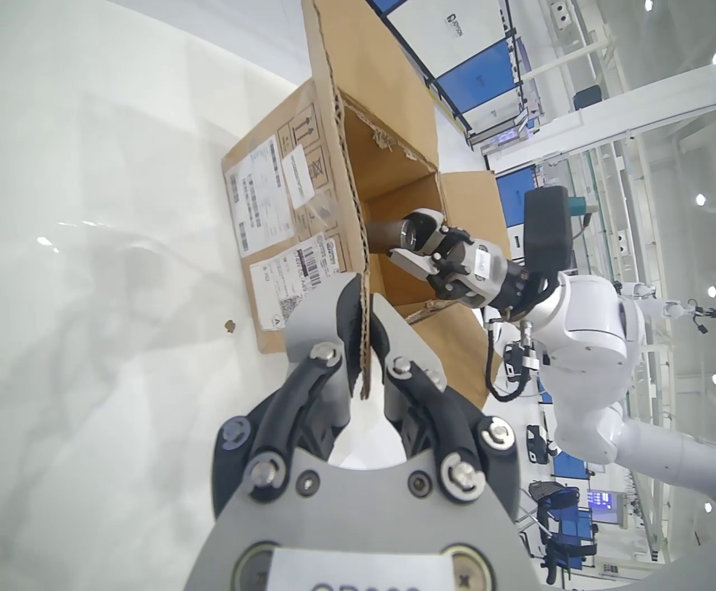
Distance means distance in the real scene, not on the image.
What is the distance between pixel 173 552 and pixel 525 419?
604.8 cm

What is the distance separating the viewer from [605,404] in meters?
0.300

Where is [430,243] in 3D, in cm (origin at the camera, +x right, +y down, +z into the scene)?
(7.3, -5.7, 29.2)

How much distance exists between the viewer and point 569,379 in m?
0.315

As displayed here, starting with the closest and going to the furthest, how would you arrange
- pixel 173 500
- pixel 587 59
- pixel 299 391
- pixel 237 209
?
pixel 299 391
pixel 173 500
pixel 237 209
pixel 587 59

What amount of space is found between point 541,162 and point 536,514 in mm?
6952

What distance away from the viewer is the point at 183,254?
0.854 ft

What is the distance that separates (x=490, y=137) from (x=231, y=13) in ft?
19.853

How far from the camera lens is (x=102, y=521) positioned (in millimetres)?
179

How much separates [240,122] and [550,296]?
0.414m

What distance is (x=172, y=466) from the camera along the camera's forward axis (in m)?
0.223

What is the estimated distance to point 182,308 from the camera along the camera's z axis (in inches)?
9.97

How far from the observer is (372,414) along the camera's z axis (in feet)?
1.494

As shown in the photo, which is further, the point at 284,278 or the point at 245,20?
the point at 245,20

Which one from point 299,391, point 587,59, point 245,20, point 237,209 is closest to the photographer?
point 299,391

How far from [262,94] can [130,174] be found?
0.762 ft

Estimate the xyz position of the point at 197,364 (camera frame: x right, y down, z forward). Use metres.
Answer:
(-0.164, 0.067, 0.256)

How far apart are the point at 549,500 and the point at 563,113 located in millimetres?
7373

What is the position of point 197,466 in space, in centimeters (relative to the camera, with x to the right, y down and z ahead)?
(-15.6, 15.9, 23.9)

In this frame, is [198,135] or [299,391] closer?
[299,391]

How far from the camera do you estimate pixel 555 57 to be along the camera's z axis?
509.4cm

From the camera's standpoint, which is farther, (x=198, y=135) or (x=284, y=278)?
(x=198, y=135)

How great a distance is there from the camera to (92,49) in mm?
210
